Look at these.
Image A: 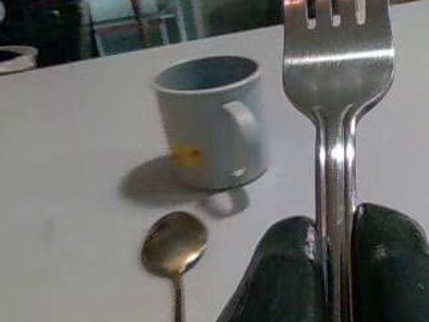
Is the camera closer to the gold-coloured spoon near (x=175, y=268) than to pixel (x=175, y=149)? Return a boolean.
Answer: True
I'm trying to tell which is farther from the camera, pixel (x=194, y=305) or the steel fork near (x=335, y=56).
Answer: Pixel (x=194, y=305).
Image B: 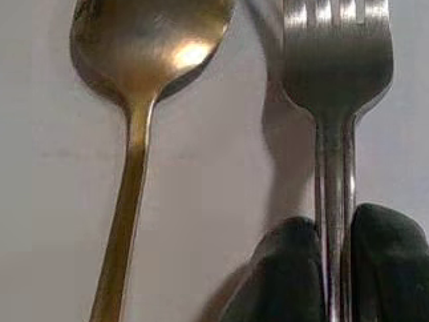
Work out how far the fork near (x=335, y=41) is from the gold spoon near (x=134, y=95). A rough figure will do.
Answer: 51 mm.
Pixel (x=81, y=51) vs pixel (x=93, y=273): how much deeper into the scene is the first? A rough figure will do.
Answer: 26 mm.
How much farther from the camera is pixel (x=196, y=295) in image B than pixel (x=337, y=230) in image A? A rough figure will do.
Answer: 22 mm.
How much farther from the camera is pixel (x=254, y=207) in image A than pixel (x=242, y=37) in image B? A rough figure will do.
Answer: 216 mm.
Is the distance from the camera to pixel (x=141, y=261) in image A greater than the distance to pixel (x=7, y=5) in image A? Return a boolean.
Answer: False
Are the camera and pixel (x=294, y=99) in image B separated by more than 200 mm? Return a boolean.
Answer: False
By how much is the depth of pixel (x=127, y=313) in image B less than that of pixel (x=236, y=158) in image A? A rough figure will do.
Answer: 264 mm.
